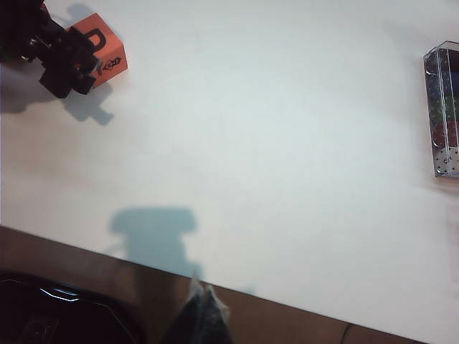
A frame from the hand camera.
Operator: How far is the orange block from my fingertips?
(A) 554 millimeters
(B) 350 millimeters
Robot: (B)
